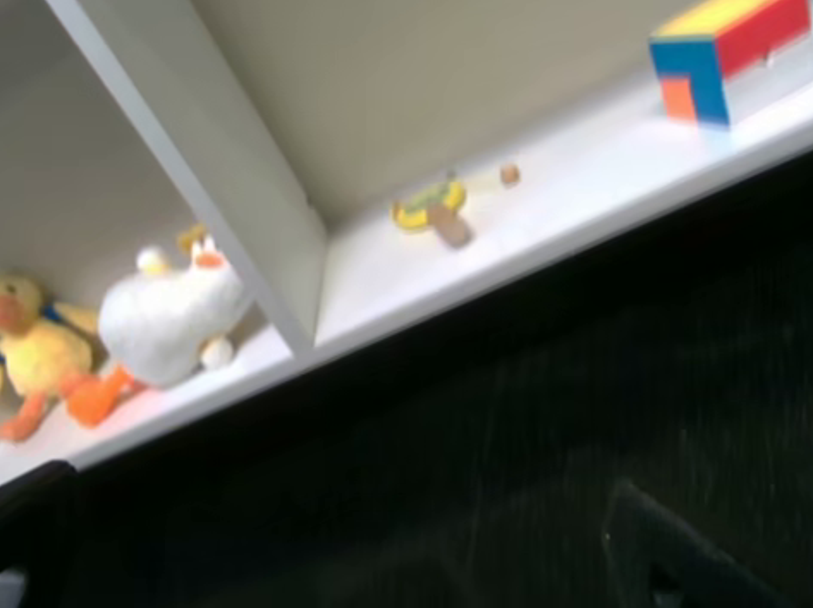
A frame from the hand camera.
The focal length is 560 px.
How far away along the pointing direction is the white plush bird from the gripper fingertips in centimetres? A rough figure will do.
23 centimeters

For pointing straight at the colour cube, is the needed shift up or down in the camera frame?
up

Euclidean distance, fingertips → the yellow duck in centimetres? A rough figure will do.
44 centimeters

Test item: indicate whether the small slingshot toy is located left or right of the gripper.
right

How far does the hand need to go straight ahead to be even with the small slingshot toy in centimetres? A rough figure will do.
30 centimeters

